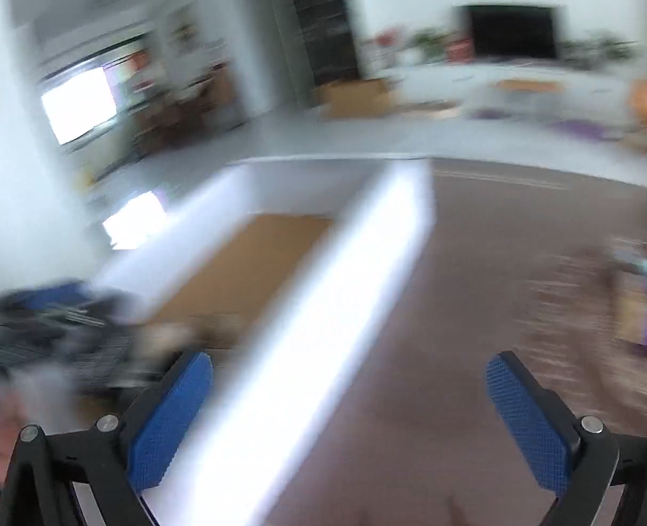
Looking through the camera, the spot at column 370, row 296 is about 0.321 metres away.
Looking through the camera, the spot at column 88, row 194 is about 3.346 metres away.
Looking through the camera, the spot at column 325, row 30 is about 2.897 metres away.
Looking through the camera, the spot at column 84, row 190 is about 3.329 metres away.
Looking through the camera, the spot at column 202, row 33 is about 3.490 metres away.
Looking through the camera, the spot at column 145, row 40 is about 3.944 metres away.
